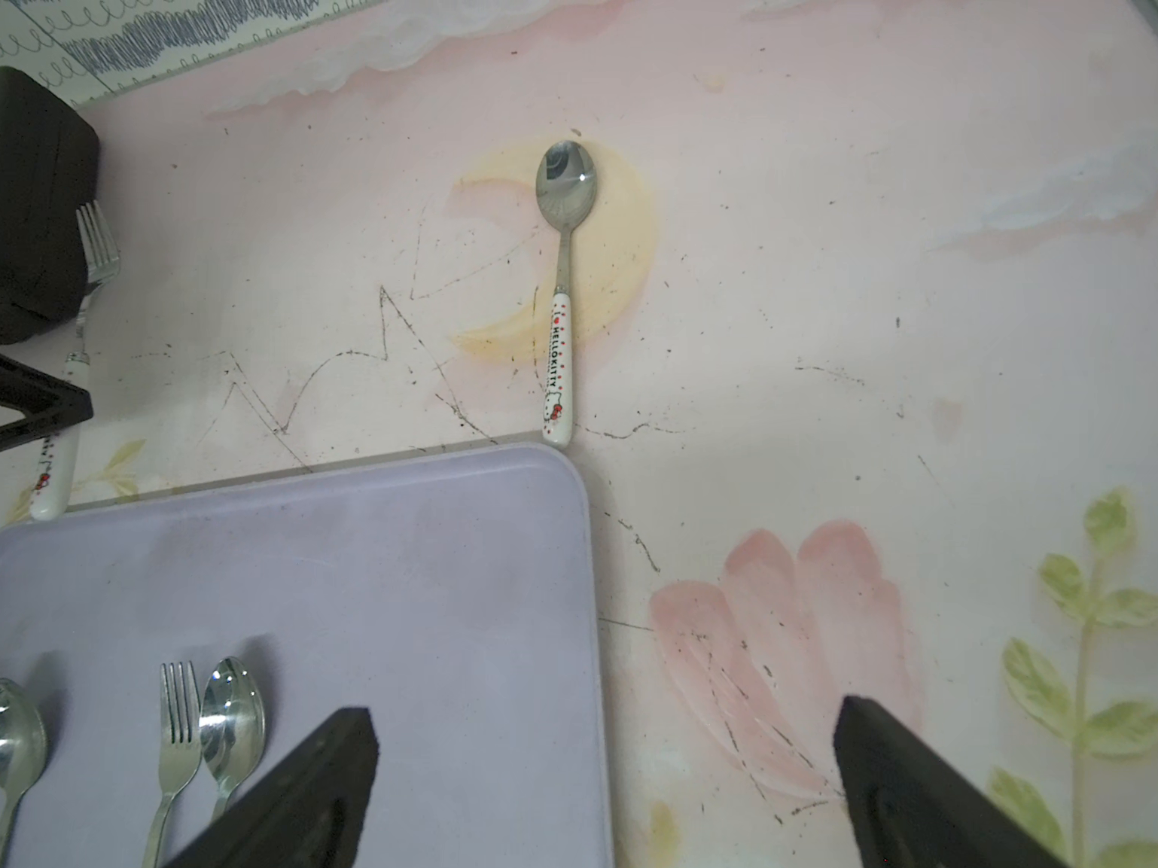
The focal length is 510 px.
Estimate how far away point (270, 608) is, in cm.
26.2
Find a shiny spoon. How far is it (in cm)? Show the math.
Location: (568, 171)
Endpoints: (566, 141), (566, 446)
Apparent span = 446 - 141 = 305 px
Physical span: about 16.9 cm
Distance = focal length * physical span / apparent span = 510 * 16.9 / 305 = 28.3 cm
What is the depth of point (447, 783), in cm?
21.9
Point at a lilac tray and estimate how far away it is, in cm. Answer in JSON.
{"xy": [392, 588], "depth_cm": 25.2}
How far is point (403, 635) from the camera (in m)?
0.24
